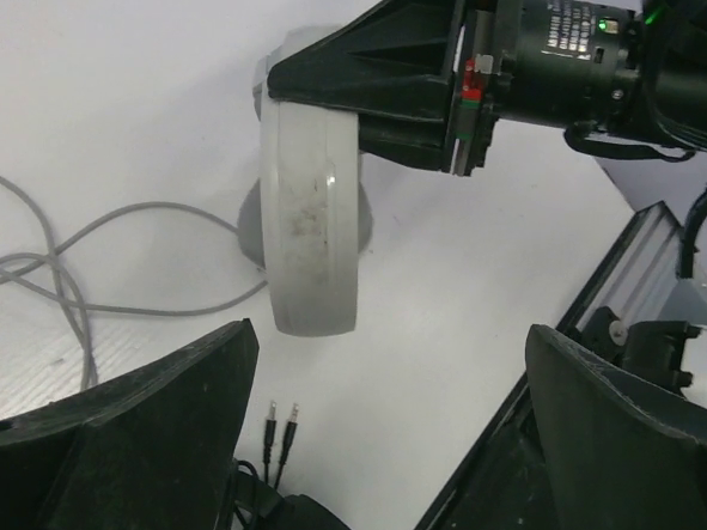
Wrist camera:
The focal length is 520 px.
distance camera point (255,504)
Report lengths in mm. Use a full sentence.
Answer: In this image, the depth of point (255,504) is roughly 357 mm.
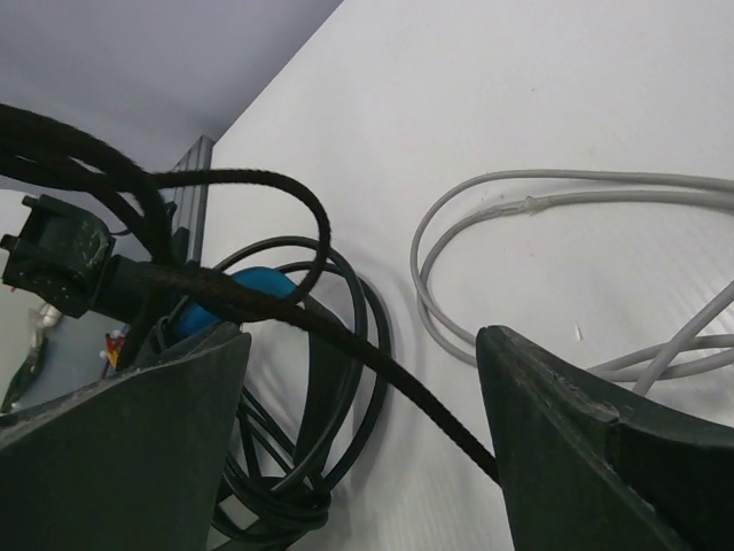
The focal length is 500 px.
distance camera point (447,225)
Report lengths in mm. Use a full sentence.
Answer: In this image, the depth of point (447,225) is roughly 281 mm.
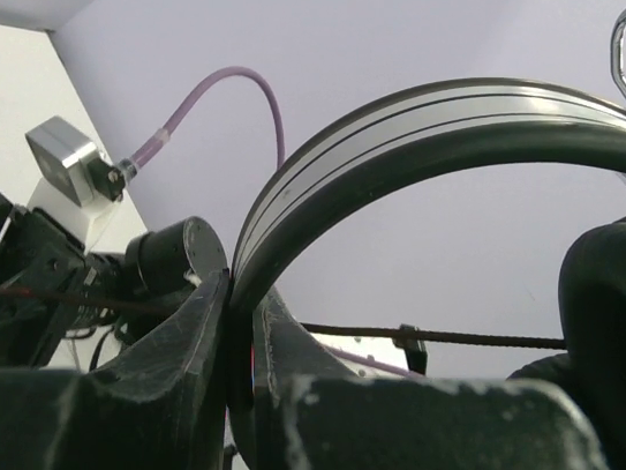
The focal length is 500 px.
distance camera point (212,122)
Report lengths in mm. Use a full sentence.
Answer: In this image, the depth of point (212,122) is roughly 863 mm.
